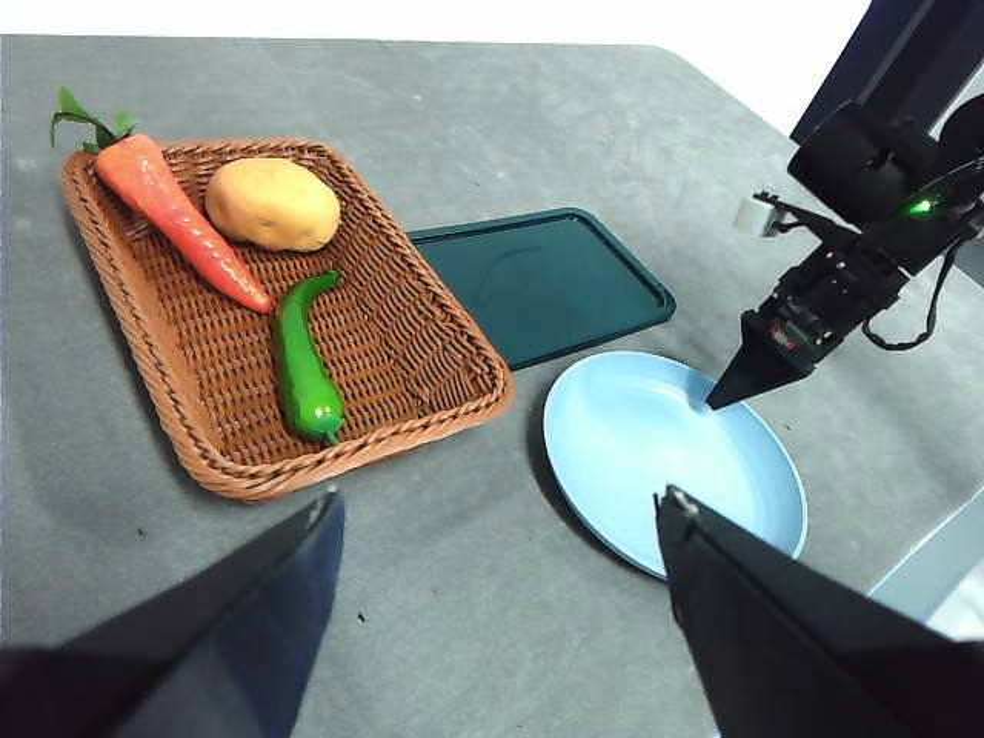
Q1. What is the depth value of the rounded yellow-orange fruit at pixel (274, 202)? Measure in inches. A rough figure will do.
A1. 19 in.

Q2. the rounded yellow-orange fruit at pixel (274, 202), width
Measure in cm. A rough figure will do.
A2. About 9 cm.

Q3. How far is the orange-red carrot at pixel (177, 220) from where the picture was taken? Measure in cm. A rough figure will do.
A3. It's 45 cm away.

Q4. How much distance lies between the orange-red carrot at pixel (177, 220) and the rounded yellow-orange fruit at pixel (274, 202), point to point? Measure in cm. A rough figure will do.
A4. About 6 cm, straight-line.

